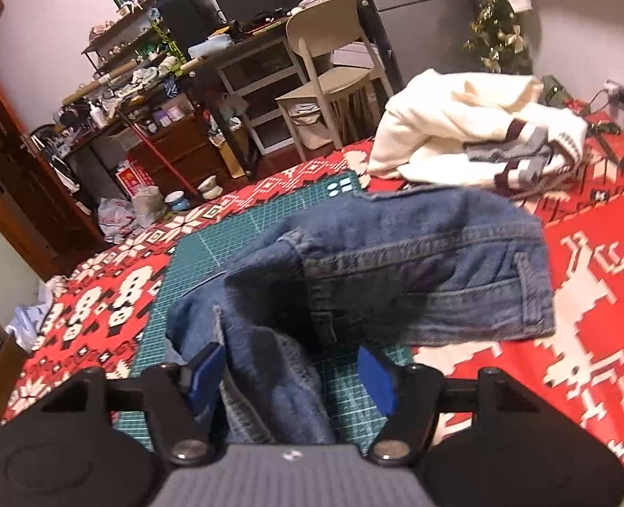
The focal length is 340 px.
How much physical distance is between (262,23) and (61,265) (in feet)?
8.009

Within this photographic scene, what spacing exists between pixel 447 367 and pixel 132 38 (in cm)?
242.0

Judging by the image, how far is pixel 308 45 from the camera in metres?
1.016

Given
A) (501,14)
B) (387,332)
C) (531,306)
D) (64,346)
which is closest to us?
(531,306)

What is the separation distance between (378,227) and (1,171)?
10.851 ft

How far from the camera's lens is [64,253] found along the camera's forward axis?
2.501 m

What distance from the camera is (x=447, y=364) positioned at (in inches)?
8.85

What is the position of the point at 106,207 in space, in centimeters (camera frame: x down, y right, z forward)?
(-33.5, -142.3, 208.4)

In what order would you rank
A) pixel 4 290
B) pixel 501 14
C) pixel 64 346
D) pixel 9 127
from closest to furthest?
pixel 64 346
pixel 501 14
pixel 4 290
pixel 9 127

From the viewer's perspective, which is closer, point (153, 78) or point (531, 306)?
point (531, 306)

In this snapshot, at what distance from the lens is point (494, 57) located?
3.866 feet

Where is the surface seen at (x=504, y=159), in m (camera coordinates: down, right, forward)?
(-0.103, 0.210, 0.323)

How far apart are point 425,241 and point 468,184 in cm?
15.8

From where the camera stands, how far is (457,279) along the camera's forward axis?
8.85 inches

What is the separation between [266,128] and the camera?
2.042 metres

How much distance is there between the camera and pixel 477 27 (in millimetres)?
1162

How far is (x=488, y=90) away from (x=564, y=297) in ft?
0.819

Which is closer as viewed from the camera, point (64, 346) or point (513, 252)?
point (513, 252)

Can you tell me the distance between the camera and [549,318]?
203 millimetres

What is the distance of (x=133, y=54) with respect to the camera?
1.721 m

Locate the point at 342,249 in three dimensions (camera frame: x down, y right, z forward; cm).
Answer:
(-0.3, 1.9, 21.5)

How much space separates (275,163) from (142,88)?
913 mm

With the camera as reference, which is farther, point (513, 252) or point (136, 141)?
point (136, 141)
